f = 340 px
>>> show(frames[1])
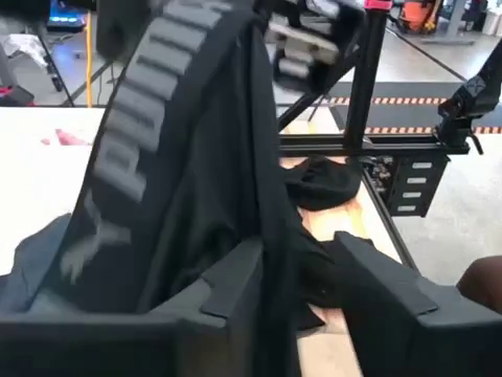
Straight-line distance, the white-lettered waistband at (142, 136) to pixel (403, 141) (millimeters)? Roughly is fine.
757 mm
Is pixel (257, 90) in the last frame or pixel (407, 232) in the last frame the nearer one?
pixel (257, 90) in the last frame
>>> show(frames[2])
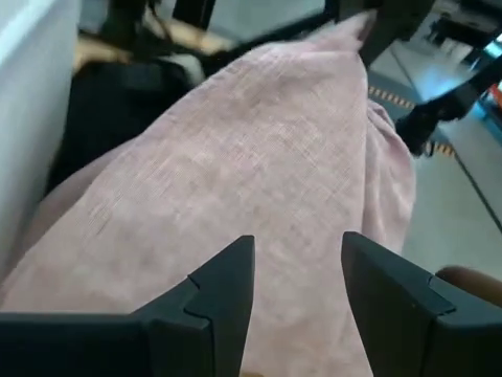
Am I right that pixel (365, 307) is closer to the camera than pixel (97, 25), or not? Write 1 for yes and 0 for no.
1
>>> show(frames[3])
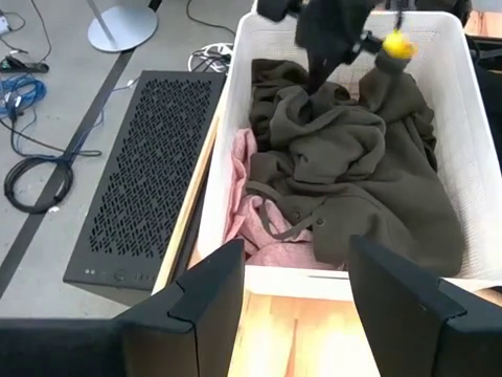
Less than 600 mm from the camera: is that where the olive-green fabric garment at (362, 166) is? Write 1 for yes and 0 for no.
1
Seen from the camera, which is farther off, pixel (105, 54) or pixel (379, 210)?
pixel (105, 54)
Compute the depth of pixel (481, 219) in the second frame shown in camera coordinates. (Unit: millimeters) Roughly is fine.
2023 mm
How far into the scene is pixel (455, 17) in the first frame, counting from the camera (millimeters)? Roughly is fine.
3676 mm
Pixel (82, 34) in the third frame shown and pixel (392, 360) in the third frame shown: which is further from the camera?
pixel (82, 34) in the third frame shown
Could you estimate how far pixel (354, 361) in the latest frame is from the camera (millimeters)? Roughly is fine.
458 mm
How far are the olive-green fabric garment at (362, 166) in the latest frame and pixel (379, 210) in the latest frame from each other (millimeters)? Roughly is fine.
58 mm
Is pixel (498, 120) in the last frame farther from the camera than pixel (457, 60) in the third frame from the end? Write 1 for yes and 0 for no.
0
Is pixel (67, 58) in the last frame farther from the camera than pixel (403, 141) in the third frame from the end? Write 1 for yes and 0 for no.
1
